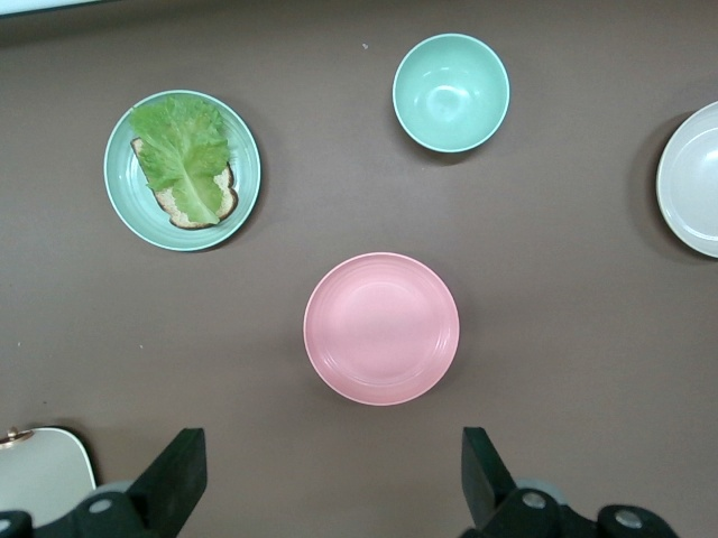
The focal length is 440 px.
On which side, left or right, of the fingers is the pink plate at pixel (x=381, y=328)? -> Right
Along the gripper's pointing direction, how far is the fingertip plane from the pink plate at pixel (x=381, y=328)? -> 0.41 m
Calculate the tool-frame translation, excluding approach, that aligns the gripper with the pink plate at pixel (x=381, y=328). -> Right: 0.04 m; down: 0.05 m
